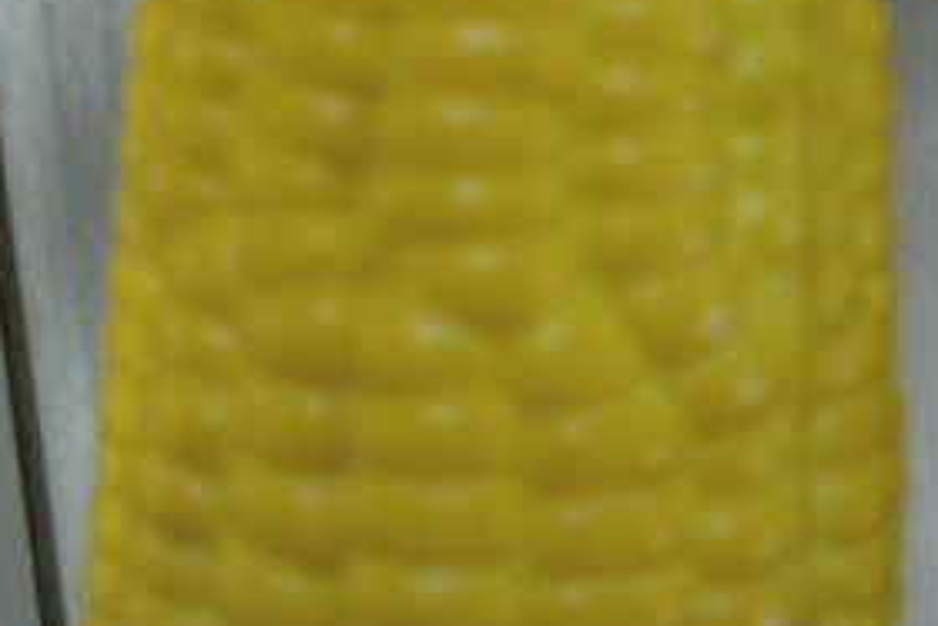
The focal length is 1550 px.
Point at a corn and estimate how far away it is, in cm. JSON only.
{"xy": [500, 503], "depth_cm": 7.7}
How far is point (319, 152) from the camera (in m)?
0.078
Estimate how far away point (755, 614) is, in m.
0.082
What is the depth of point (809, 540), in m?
0.085
